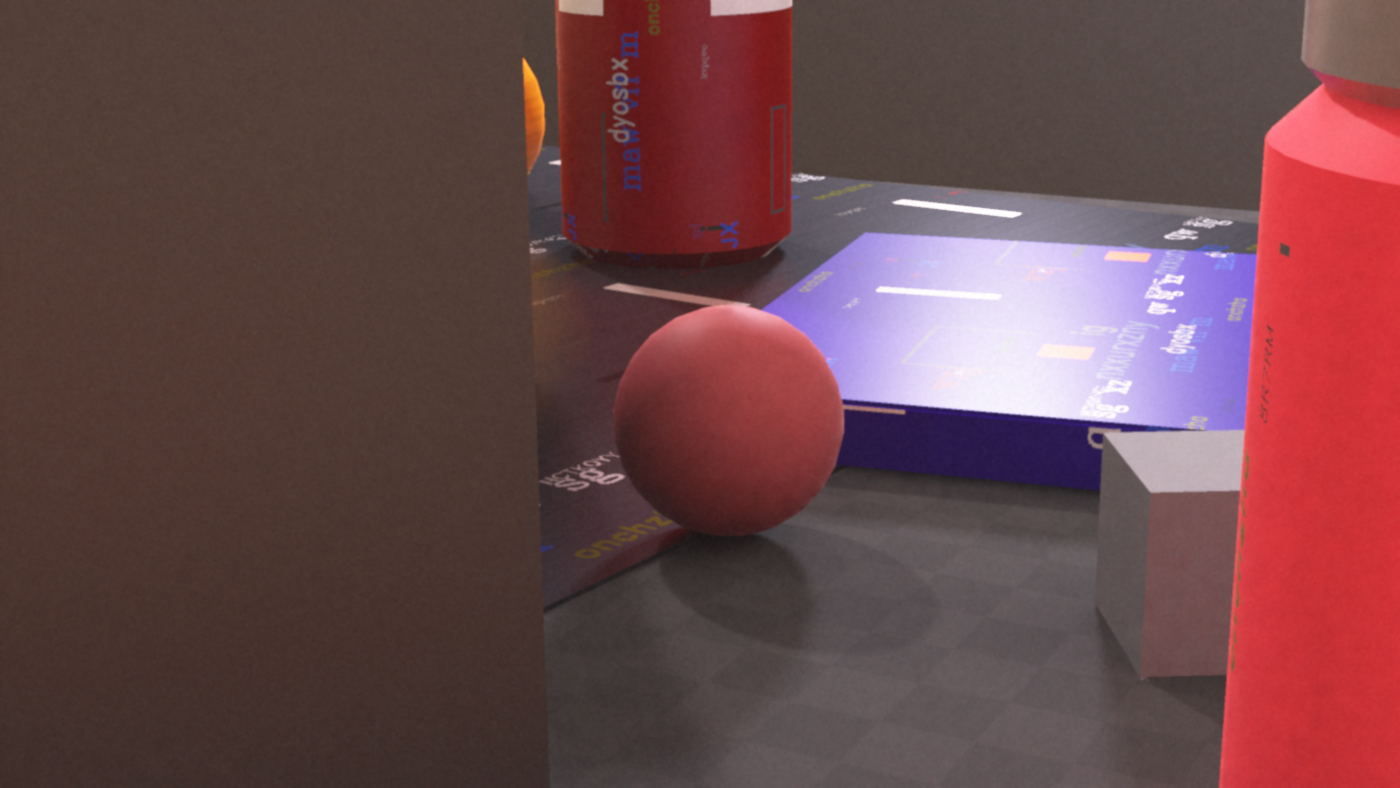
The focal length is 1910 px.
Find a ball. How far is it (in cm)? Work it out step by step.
Position in the image: (728, 421)
Opposite edges: (647, 339), (809, 501)
Size in pixels = √((809 - 647)² + (501 - 339)²) = 229 px
True size ≈ 4.1 cm
Distance from the camera = focal length × true size / size in pixels = 1910 × 4.1 / 229 = 34.2 cm
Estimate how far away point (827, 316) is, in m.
0.464
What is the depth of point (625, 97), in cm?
56.5
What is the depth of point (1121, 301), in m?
0.475
